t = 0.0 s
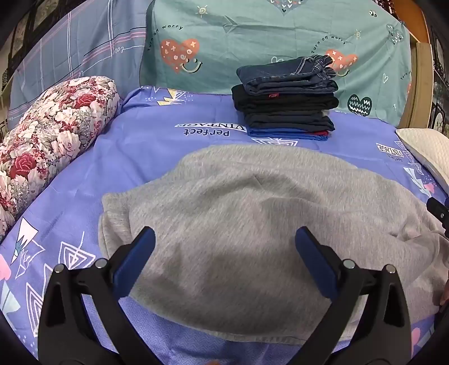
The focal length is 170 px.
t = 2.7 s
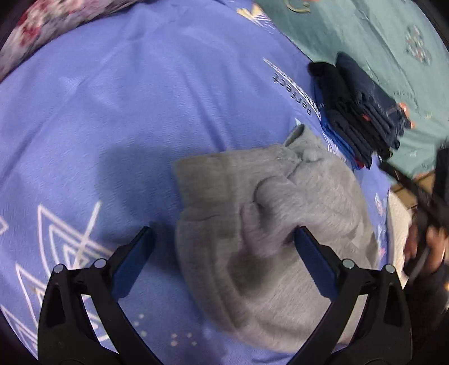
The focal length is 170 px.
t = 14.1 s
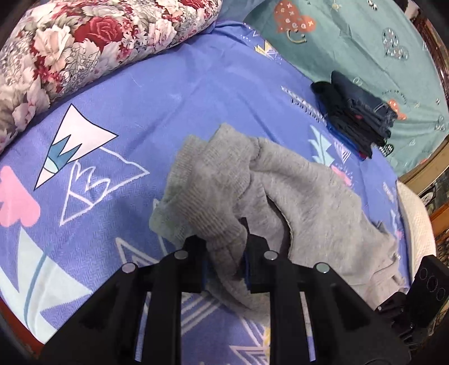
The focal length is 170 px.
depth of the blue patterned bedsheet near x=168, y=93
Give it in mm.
235mm
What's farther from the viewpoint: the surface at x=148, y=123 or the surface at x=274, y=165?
the surface at x=148, y=123
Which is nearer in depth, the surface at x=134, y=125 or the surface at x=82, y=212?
the surface at x=82, y=212
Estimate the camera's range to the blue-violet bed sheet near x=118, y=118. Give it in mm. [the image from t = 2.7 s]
121mm
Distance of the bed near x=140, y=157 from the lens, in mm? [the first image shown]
333mm
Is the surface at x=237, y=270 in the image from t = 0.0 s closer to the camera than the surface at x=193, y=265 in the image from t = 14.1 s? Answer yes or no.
no
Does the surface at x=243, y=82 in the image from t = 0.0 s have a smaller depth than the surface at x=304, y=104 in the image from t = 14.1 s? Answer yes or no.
yes
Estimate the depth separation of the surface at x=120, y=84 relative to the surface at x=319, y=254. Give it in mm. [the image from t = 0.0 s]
422mm
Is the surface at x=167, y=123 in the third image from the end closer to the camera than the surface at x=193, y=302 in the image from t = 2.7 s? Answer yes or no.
no
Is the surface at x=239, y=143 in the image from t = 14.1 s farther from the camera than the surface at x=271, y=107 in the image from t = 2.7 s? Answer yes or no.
no
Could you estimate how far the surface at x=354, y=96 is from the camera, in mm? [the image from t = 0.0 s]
525mm
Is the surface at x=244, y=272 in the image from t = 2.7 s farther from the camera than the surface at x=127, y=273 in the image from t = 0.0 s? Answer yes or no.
yes
